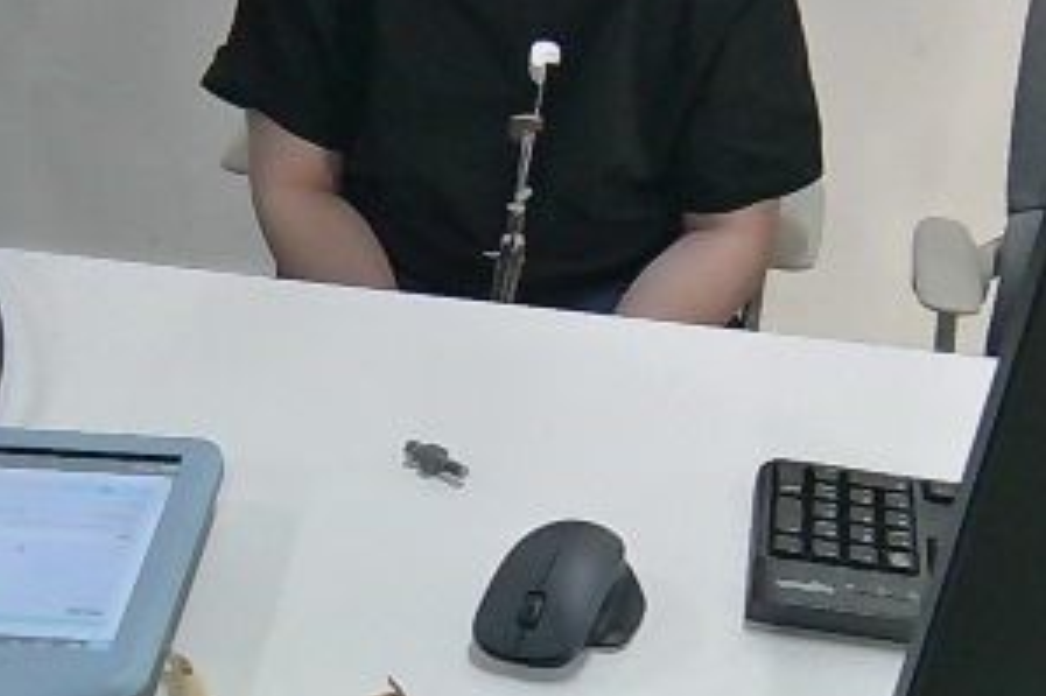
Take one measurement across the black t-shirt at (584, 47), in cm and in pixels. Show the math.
Physical size ~ 49.8 cm
Edges: (226, 43), (803, 51)
Size in pixels = sqrt((803 - 226)**2 + (51 - 43)**2) = 577 px
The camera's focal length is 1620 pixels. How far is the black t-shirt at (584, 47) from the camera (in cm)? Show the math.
Distance from the camera = focal length * physical size / size in pixels = 1620 * 49.8 / 577 = 139.8 cm
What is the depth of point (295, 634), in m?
0.78
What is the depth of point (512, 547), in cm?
82.1
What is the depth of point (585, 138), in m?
1.39
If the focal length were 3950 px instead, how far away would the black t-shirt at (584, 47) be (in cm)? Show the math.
Distance from the camera = focal length * physical size / size in pixels = 3950 * 49.8 / 577 = 340.9 cm
